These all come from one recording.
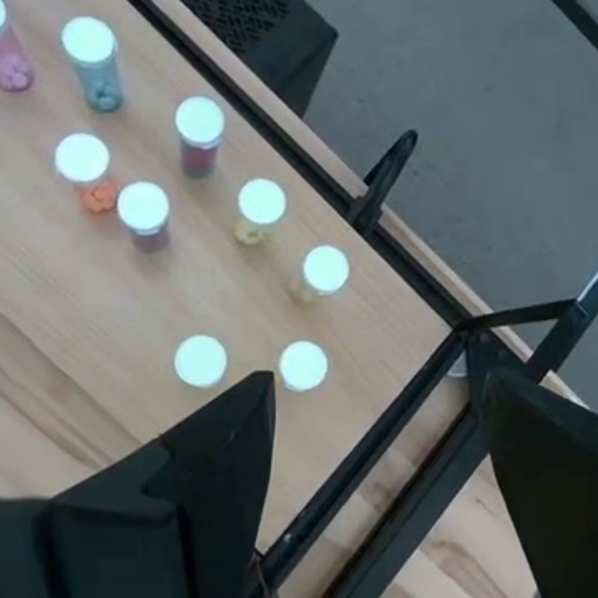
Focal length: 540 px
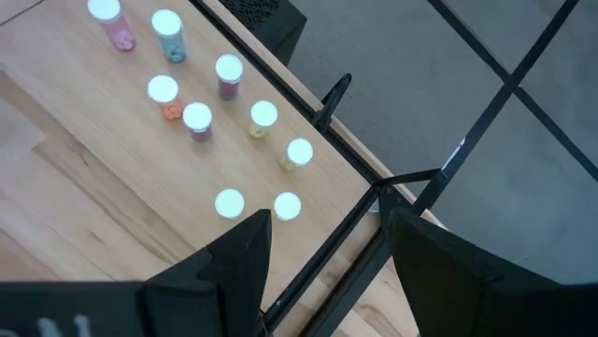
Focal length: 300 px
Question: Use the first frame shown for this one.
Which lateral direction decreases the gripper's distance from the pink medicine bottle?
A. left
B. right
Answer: A.

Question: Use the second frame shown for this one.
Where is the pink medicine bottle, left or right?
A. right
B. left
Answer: B.

